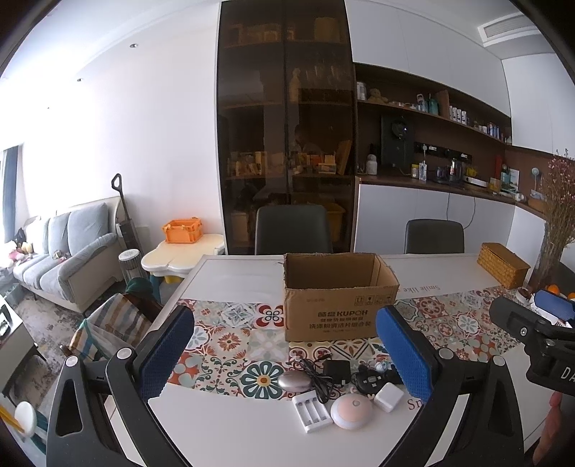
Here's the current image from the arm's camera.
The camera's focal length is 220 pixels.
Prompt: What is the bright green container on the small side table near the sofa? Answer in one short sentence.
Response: The container on the small side table is orange, not green.

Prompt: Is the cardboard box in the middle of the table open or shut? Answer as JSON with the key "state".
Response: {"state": "open"}

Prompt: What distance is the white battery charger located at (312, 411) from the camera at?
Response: 29.5 cm

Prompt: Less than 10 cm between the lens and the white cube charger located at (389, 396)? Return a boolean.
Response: false

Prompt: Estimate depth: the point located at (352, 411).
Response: 26.5 cm

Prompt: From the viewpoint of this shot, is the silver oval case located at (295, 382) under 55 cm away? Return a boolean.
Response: true

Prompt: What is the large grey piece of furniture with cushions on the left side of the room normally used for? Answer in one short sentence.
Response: It is a sofa, normally used for sitting or lounging.

